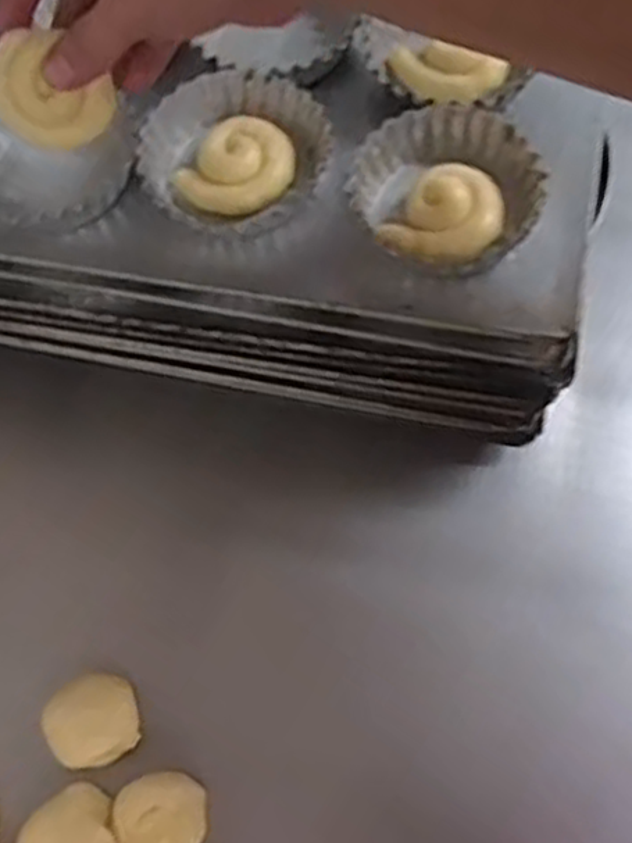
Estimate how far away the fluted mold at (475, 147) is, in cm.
48.0
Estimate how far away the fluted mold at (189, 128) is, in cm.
50.0
